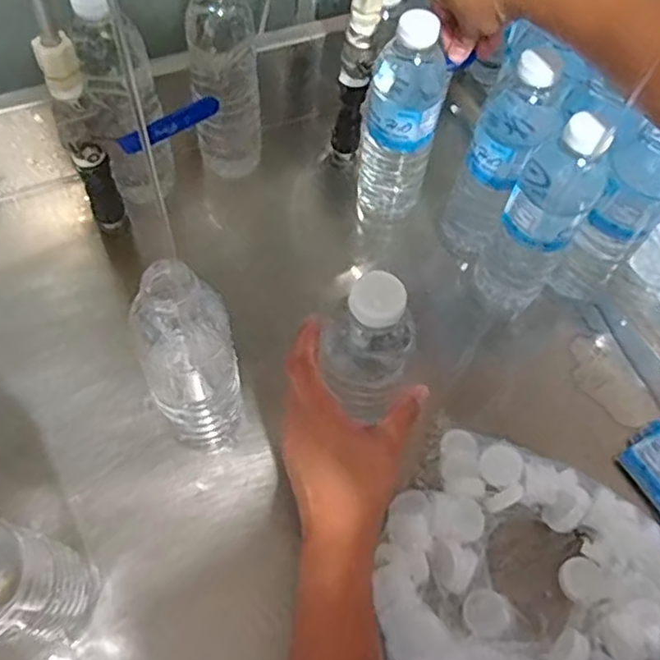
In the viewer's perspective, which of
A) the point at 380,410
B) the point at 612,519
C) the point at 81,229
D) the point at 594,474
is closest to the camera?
the point at 380,410

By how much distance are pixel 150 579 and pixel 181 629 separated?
4.0cm

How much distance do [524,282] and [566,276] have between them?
0.129 ft

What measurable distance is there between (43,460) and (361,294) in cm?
31.2

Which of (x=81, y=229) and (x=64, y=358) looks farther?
(x=81, y=229)

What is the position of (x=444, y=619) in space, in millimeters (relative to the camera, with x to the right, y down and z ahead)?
(81, 204, 470)

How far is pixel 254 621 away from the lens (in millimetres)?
477

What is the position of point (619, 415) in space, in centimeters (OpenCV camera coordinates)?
(24.5, 7.2, 55.7)

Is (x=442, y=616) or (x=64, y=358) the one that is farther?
(x=64, y=358)

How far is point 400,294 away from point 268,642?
0.280m

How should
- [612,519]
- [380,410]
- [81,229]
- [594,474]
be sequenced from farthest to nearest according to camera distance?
[81,229] > [594,474] > [612,519] > [380,410]

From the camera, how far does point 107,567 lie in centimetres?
47.7

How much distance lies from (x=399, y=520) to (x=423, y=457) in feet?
0.229

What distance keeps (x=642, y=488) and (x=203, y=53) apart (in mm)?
508

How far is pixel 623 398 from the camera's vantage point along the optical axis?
566 millimetres

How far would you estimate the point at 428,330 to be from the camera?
596mm

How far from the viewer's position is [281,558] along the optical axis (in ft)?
1.621

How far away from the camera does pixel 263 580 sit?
487 mm

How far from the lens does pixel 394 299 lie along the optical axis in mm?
353

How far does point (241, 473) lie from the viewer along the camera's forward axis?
0.519m

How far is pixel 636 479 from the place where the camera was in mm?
527

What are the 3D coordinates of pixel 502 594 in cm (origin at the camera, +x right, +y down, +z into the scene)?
(12.5, 19.2, 48.3)

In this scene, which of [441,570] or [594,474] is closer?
[441,570]
